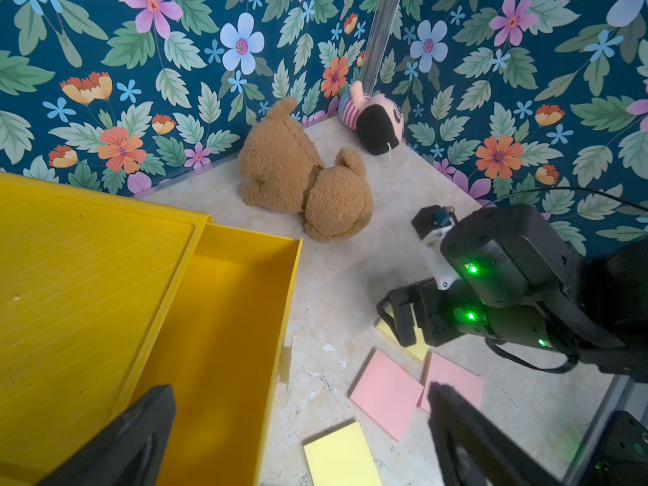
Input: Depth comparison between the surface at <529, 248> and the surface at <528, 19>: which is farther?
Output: The surface at <528, 19>.
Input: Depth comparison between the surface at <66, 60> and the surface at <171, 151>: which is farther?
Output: The surface at <171, 151>.
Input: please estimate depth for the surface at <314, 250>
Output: 49.1 cm.
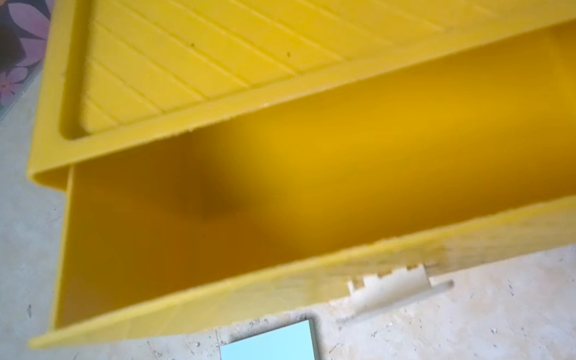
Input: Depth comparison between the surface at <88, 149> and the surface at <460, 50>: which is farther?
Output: The surface at <88, 149>.
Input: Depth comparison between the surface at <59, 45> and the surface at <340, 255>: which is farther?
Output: The surface at <59, 45>.
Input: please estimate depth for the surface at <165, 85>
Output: 11.9 cm.
